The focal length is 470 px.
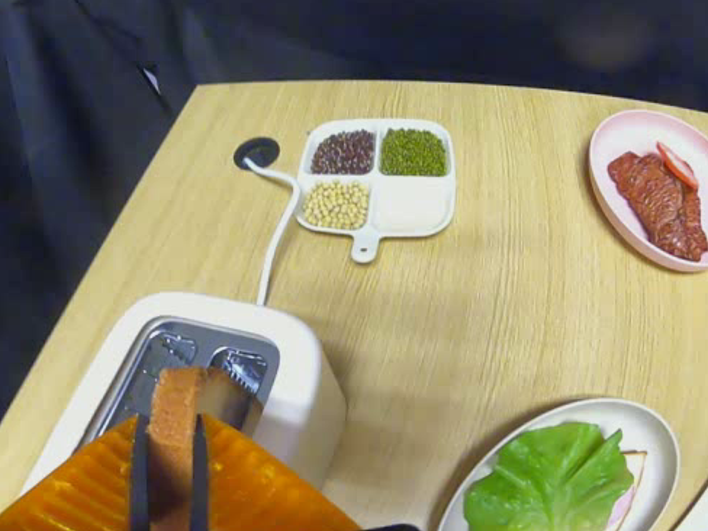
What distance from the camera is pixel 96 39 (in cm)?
67.9

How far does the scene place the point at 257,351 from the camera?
8.43 inches

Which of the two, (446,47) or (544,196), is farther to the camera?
(446,47)

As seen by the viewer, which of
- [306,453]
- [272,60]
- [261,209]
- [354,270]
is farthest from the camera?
[272,60]

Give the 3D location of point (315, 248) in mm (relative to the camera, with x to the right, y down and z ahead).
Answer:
(-37, -18, 458)

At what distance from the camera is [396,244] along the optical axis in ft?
1.48

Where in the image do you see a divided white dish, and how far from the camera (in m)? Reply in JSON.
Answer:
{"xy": [421, 206], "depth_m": 0.453}

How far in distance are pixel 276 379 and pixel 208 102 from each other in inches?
22.05

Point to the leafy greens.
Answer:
[549,499]

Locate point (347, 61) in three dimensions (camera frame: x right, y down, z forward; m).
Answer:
(0.012, -0.368, 0.707)

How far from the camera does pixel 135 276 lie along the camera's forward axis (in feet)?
1.52

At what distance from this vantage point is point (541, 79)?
0.61 m

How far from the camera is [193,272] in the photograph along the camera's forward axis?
1.501 ft

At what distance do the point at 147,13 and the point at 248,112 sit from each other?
0.35 metres

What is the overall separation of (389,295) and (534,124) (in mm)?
293

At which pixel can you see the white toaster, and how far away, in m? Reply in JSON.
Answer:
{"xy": [296, 388], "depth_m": 0.204}

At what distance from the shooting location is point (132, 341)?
224 millimetres

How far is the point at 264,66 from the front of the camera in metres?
0.77

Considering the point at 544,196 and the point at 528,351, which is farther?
the point at 544,196

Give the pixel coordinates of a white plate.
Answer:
(646, 444)

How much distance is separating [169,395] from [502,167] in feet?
1.42
